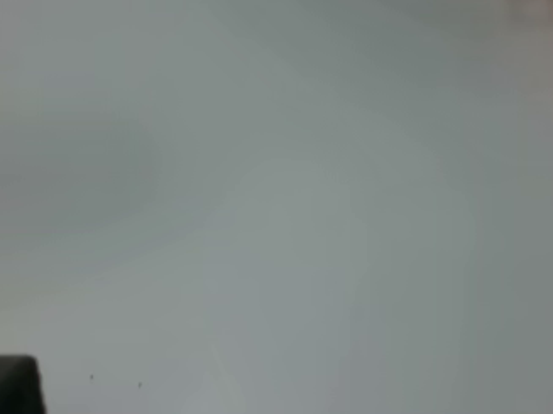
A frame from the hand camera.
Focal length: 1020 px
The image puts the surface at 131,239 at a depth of 37 cm.
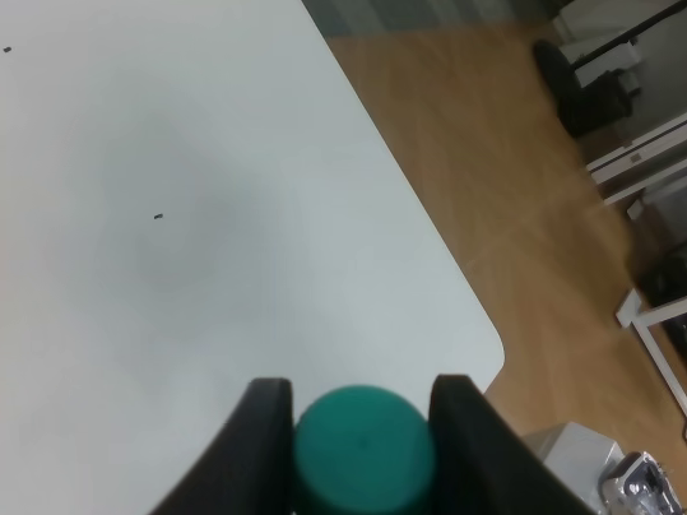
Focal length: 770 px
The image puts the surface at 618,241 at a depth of 354 cm.
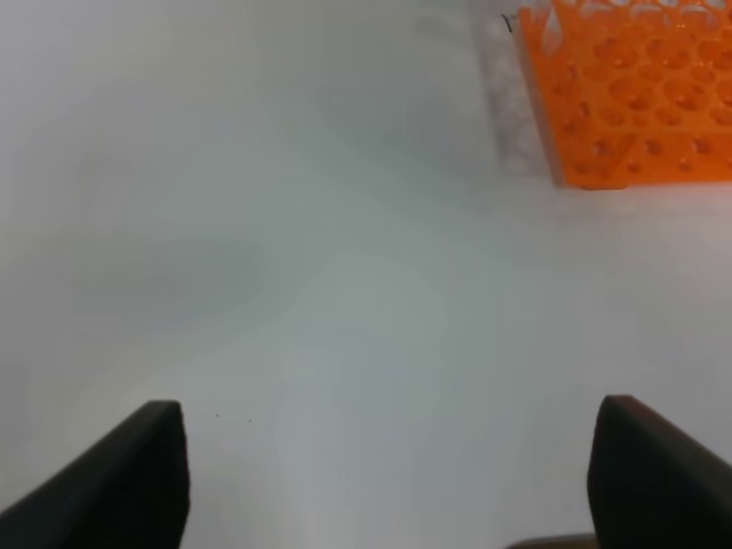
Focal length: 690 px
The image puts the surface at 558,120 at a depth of 45 cm.
